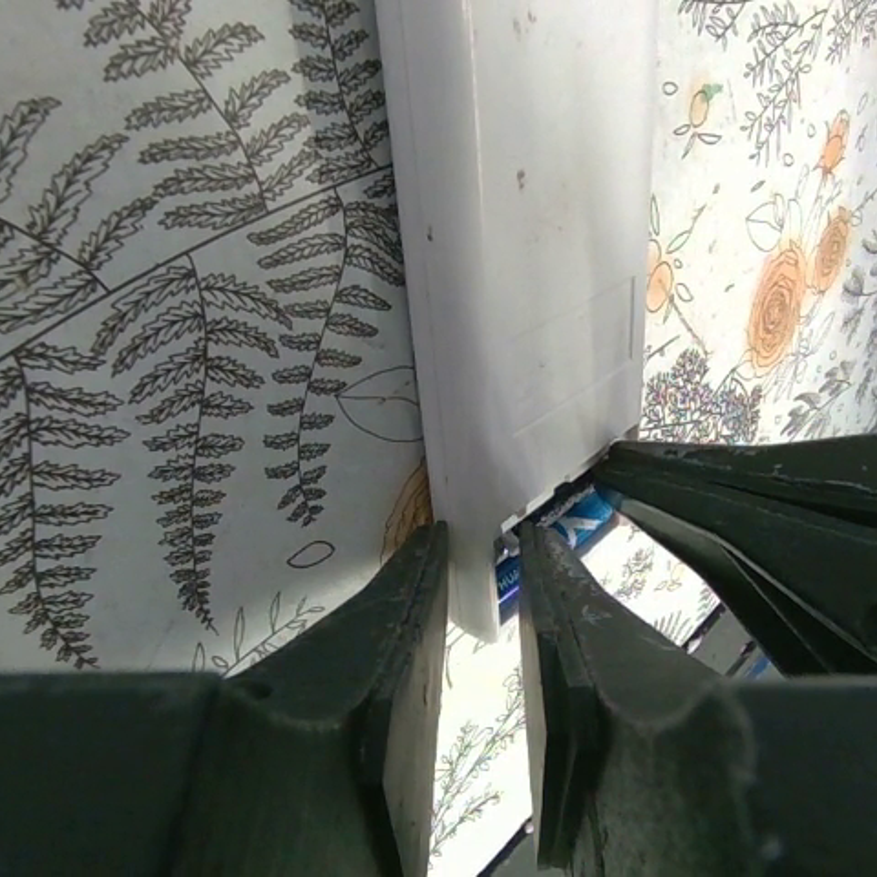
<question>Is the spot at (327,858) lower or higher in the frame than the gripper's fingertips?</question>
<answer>In the frame, the spot at (327,858) appears lower than the gripper's fingertips.</answer>
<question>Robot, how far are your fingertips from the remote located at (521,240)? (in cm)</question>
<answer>Around 5.7 centimeters, I'd say.</answer>
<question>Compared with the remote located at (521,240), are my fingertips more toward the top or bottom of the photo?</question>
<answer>The fingertips are nearer the bottom of the photo than the remote located at (521,240).</answer>
